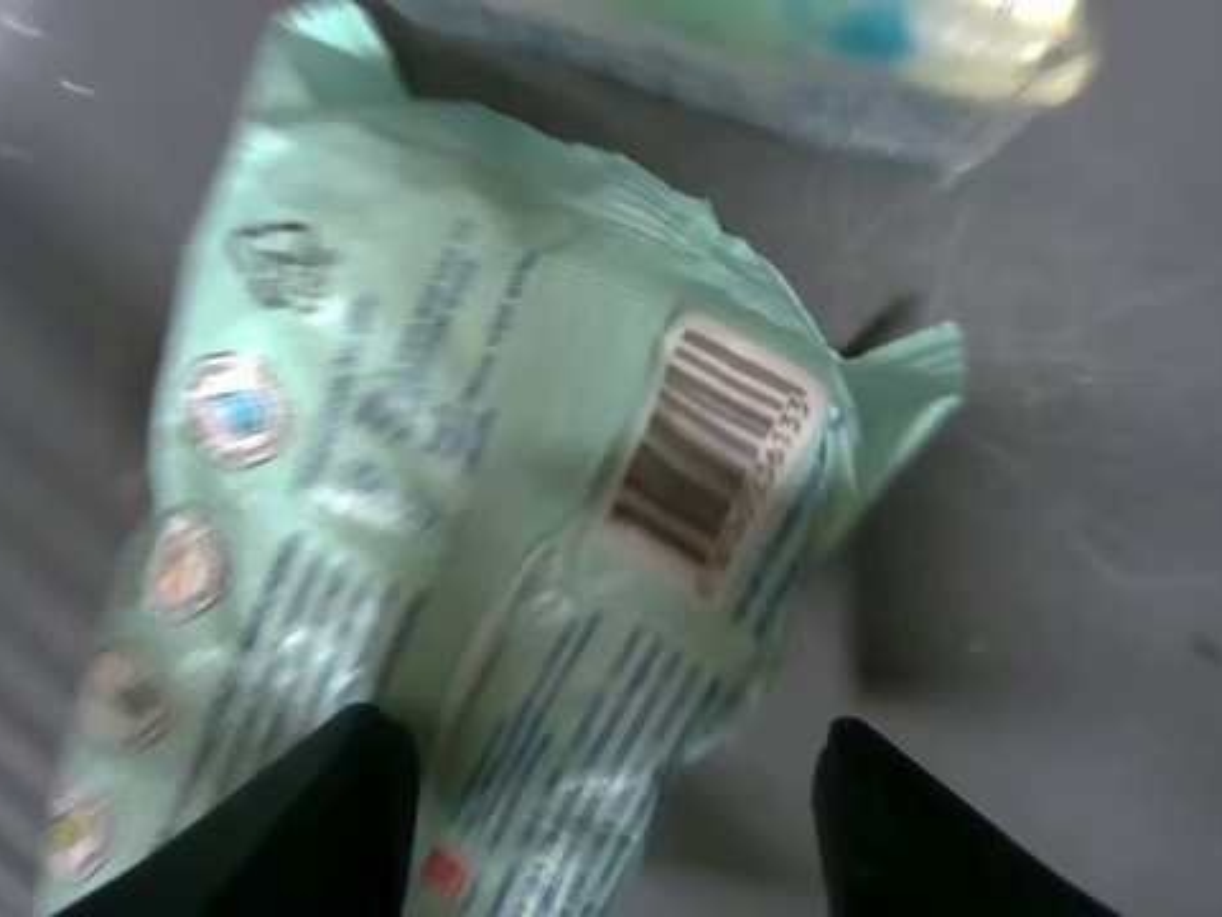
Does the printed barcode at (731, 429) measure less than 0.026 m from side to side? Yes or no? Yes.
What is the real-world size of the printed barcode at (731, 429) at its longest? Estimated 0.022 m.
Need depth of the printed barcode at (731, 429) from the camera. About 0.082 m from the camera.
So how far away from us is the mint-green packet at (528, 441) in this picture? Its depth is about 0.083 m.
